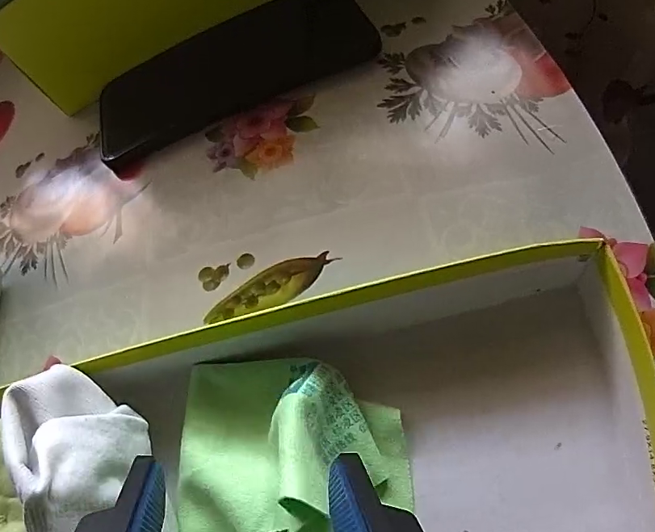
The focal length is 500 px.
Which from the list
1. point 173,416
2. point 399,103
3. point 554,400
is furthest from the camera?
point 399,103

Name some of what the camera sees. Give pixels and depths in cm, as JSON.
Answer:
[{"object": "tray", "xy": [640, 358], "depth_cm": 12.9}, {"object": "white sock", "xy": [67, 438], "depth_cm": 13.6}, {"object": "green cloth", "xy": [237, 487], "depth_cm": 15.1}]

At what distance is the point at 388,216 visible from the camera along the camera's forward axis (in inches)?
7.98

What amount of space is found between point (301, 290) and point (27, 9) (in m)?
0.219

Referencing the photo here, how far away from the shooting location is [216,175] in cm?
23.4

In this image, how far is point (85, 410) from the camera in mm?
153

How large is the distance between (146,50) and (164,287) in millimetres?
161

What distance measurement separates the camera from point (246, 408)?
169 millimetres

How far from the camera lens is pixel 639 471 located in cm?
13.0

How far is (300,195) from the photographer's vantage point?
217 mm

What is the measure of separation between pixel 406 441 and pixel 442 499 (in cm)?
2.4

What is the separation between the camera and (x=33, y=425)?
0.139 m

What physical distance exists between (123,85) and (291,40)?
107mm

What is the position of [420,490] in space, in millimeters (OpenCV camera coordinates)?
(33, 73, 152)

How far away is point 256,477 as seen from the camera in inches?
6.02

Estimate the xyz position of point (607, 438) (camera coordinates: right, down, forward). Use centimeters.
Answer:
(9.9, 5.4, 14.4)

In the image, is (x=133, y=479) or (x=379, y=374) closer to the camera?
(x=133, y=479)

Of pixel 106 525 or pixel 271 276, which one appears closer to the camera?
pixel 106 525
